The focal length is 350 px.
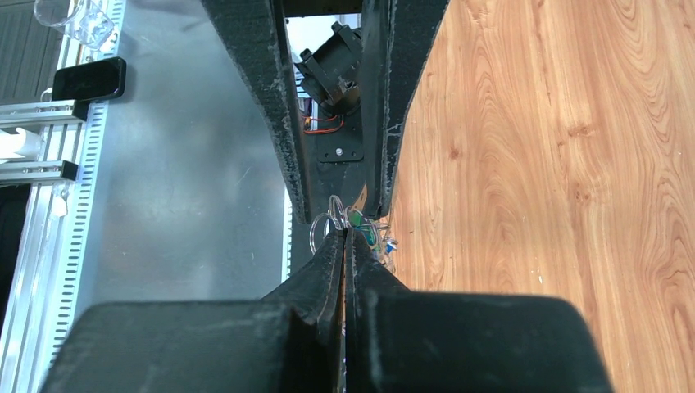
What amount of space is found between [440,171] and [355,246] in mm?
405

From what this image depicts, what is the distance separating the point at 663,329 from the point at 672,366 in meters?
0.04

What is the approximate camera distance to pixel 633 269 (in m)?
0.43

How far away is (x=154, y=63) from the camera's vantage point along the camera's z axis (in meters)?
0.62

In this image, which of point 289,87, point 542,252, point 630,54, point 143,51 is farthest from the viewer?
point 143,51

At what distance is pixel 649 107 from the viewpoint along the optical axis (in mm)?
466

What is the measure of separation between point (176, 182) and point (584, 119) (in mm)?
610

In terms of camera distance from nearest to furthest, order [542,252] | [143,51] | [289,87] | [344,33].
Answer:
[289,87] → [344,33] → [542,252] → [143,51]

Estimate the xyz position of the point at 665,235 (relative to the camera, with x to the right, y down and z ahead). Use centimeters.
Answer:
(39.9, 5.1, 43.1)

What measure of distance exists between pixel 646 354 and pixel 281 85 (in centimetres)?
53.4

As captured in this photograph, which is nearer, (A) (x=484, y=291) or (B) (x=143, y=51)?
(A) (x=484, y=291)

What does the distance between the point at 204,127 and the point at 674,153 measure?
66.9 centimetres

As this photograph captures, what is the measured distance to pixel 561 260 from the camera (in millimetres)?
445

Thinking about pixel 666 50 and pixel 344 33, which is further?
pixel 666 50

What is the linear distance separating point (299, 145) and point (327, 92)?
1.091 ft

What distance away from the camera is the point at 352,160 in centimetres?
51.4

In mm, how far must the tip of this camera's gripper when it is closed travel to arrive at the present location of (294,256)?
364

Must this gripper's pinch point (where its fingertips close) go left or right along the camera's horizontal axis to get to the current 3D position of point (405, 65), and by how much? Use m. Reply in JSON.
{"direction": "right", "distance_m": 0.022}

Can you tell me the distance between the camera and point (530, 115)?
0.49m

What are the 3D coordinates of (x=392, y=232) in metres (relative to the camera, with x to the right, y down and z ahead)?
(0.067, 0.054, 0.491)

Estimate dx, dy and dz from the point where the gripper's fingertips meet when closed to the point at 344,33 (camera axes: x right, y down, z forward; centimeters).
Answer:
(0.7, -20.0, 24.9)

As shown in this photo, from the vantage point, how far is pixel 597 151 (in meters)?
0.47

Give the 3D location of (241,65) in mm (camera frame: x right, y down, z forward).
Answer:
(-25, -31, 86)

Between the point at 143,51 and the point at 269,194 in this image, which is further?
the point at 143,51

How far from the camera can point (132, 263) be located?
0.54 m

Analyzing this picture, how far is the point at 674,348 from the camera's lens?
15.95 inches

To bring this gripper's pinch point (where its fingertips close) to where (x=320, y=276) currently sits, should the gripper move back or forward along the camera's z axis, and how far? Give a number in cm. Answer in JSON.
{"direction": "back", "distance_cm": 5.7}
